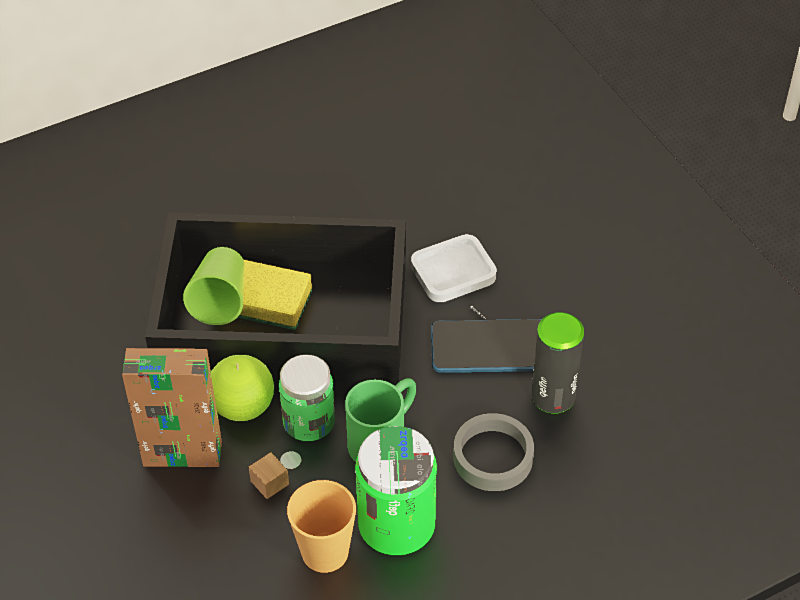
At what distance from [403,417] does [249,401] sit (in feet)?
0.596

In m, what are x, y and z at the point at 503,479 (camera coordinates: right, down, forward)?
(0.118, 0.205, 1.829)

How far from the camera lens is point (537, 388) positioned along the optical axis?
1.891m

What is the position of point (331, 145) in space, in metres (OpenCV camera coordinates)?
(-0.094, -0.212, 2.204)

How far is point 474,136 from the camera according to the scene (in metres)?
2.214

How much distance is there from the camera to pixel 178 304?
6.632 ft

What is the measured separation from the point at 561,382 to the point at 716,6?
206.5 centimetres

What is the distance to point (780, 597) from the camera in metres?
2.725

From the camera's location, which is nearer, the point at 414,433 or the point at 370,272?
the point at 414,433

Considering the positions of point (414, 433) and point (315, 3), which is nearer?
point (414, 433)

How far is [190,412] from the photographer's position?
5.854ft

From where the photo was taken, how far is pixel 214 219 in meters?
2.016

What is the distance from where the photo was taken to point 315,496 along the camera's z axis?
5.782ft

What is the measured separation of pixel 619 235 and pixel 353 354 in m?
0.419

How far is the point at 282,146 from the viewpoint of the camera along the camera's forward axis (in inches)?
86.74

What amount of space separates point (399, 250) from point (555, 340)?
0.869 ft

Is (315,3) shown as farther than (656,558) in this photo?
Yes
